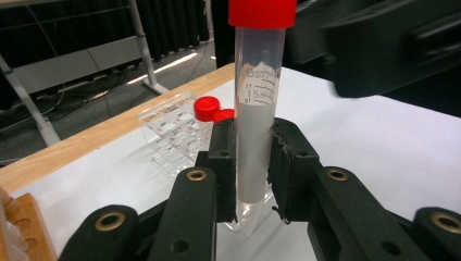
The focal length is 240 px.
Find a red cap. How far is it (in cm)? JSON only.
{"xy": [253, 13], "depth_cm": 6.4}
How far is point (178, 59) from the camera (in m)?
2.251
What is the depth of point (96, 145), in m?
0.380
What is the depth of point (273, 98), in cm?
7.8
